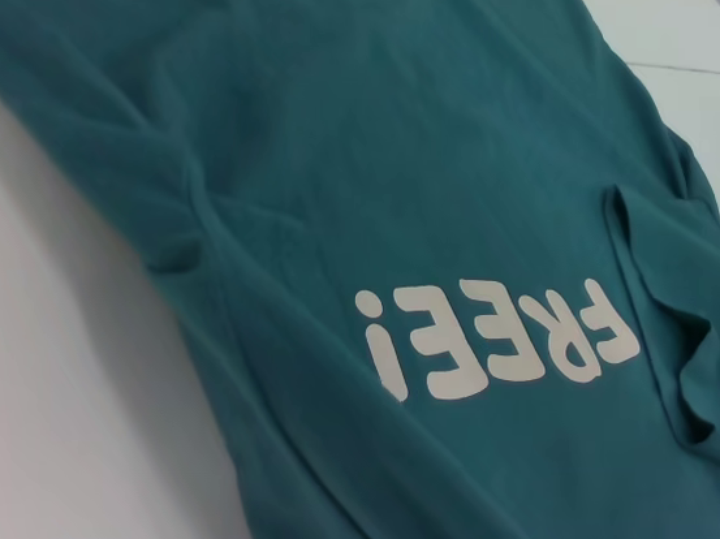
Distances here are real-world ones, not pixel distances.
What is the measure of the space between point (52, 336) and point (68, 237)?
1.59 inches

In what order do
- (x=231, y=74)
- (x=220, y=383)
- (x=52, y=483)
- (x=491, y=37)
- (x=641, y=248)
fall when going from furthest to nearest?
(x=491, y=37) → (x=641, y=248) → (x=231, y=74) → (x=220, y=383) → (x=52, y=483)

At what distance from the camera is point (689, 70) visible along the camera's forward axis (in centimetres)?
67.9

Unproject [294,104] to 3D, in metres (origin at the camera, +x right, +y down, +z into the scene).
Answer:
(-0.031, -0.079, 0.380)

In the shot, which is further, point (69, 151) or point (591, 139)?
point (591, 139)

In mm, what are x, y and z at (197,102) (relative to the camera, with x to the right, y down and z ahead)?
(-71, -73, 346)

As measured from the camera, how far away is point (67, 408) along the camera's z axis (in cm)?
24.9

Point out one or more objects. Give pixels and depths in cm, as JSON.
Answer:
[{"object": "shirt", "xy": [356, 139], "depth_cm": 38.9}]

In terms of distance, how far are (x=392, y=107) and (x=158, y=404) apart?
221 millimetres

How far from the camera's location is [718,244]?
1.590 ft

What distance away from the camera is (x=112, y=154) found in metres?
0.305

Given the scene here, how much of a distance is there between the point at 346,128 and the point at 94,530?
226 mm

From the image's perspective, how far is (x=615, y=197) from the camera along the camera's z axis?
473mm

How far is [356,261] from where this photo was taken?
1.120 ft

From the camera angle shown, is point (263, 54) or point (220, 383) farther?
point (263, 54)

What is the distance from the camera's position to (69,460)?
0.787 ft

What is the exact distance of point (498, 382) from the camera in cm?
34.4

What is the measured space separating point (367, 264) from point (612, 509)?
14.6cm
